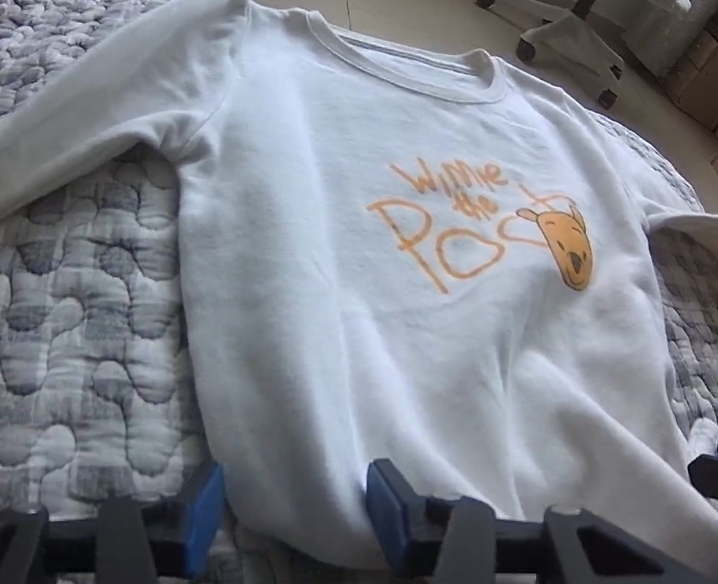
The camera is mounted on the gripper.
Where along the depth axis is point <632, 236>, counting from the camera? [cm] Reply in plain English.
Approximately 32.2 cm.
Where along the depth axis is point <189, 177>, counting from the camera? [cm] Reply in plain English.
Approximately 21.9 cm.
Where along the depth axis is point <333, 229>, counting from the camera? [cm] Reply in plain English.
Approximately 24.0 cm.
